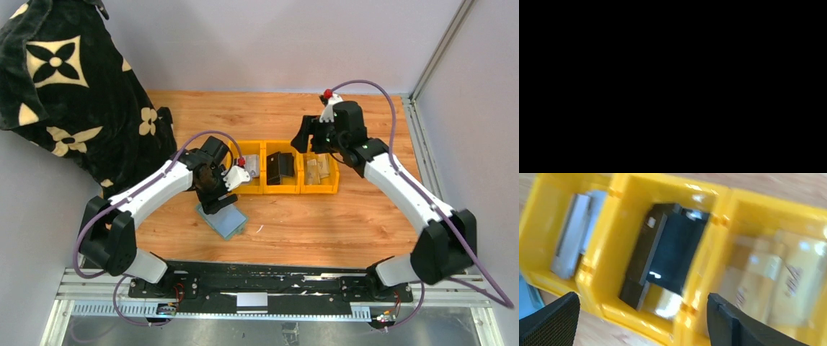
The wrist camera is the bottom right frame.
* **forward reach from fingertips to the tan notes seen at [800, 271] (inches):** 4.1
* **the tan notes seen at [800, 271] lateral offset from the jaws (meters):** 0.159 right
